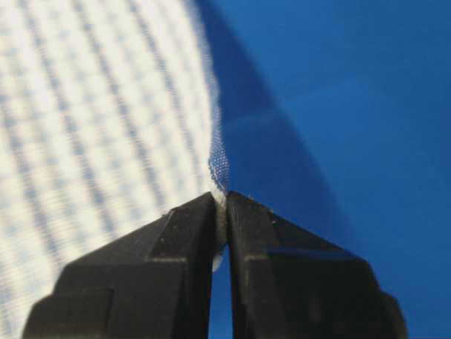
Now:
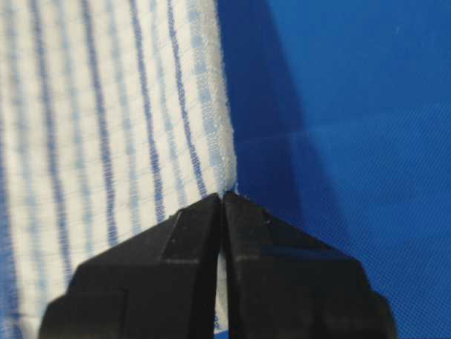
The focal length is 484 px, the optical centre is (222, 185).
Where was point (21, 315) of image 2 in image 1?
out of view
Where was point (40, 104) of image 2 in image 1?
out of view
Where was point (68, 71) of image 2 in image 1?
out of view
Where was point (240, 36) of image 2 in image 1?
out of view
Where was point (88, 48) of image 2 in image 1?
out of view
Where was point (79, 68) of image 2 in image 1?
out of view
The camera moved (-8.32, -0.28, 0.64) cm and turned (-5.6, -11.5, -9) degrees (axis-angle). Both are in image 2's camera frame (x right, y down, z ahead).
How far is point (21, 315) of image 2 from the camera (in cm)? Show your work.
Same point in image 1: out of view, so can't triangulate
Estimated depth: about 21.4 cm
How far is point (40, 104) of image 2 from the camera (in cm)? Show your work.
Same point in image 1: out of view, so can't triangulate
Estimated depth: about 23.3 cm
